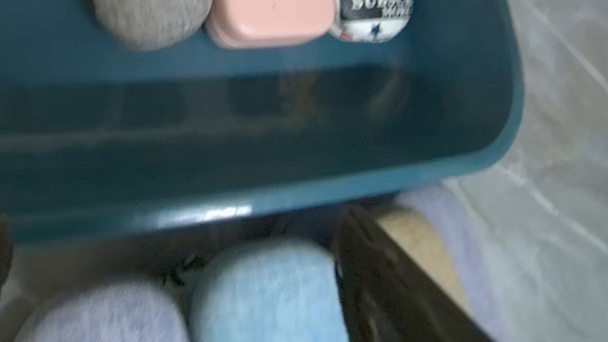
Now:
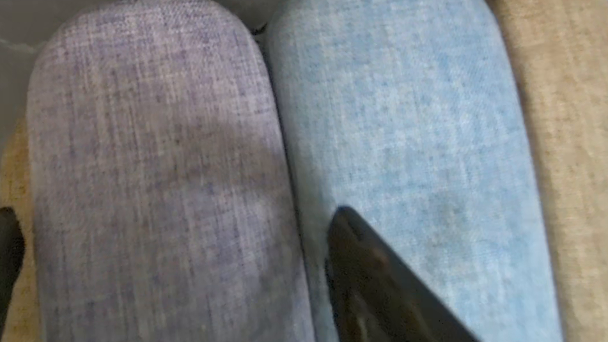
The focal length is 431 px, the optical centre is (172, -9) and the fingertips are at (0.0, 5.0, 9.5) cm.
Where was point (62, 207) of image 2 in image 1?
out of view
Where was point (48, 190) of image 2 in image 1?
out of view
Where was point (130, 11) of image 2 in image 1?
[85, 306]
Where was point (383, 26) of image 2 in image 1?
[275, 312]
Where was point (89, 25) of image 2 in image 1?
[53, 325]
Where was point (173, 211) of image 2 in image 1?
out of view
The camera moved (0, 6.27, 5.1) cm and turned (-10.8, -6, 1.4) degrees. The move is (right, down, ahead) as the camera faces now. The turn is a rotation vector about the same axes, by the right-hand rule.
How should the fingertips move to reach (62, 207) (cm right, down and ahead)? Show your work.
Match in image 1: out of view, so can't triangulate
Depth ≈ 8.8 cm
Right of the camera ≈ -2.2 cm
Down from the camera ≈ 4.1 cm
From the fingertips = (right, down, depth) - fingertips = (-2.2, 4.1, 8.8) - (0.0, 5.0, 9.5) = (-2.2, -0.9, -0.7) cm
Between the fingers? maybe
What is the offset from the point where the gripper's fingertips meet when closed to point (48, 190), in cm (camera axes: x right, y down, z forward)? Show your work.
Match in image 1: out of view, so can't triangulate
Depth ≈ 8.9 cm
Right of the camera ≈ -2.6 cm
Down from the camera ≈ 3.9 cm
From the fingertips = (right, down, depth) - fingertips = (-2.6, 3.9, 8.9) - (0.0, 5.0, 9.5) = (-2.6, -1.1, -0.6) cm
Between the fingers? maybe
